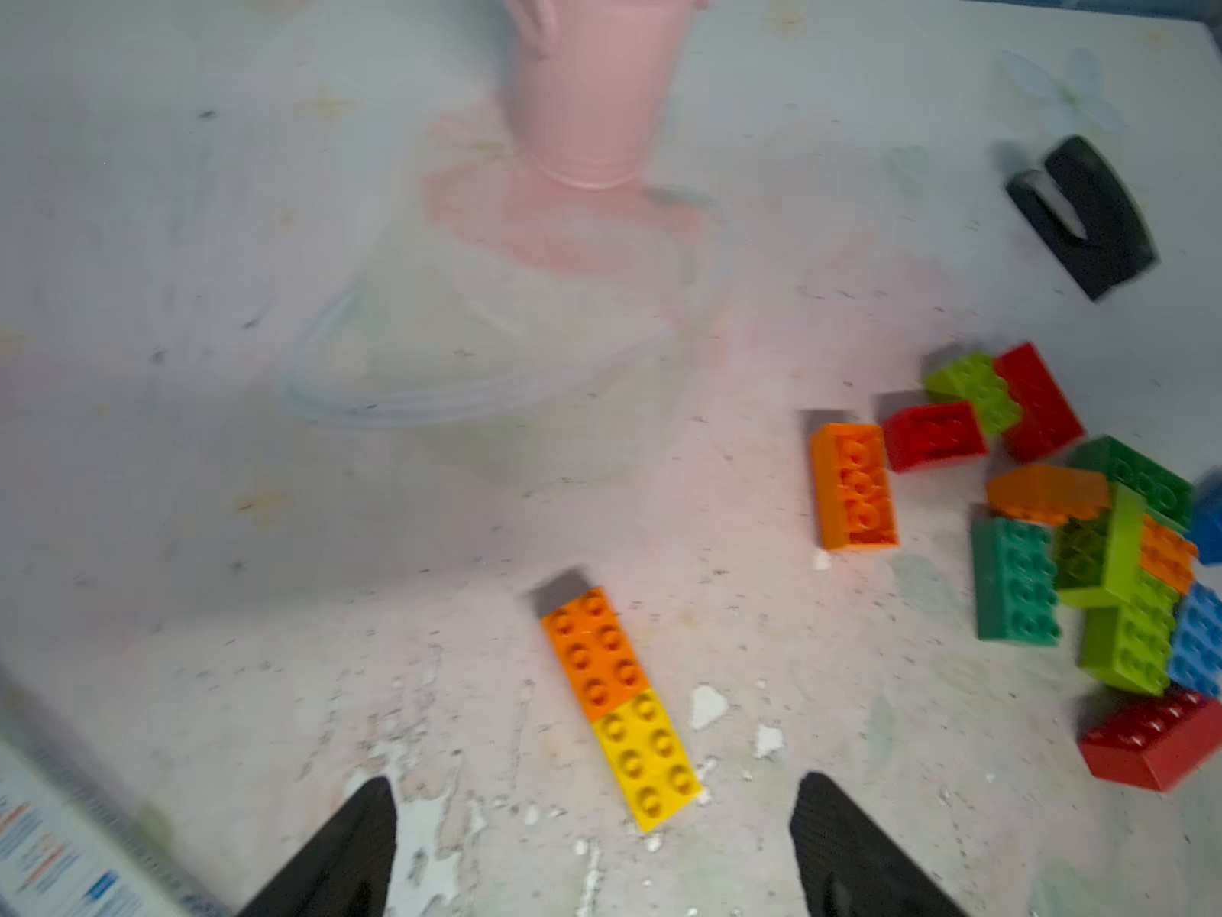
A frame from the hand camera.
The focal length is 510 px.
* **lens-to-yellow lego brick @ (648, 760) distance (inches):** 9
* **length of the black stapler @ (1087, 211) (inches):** 4
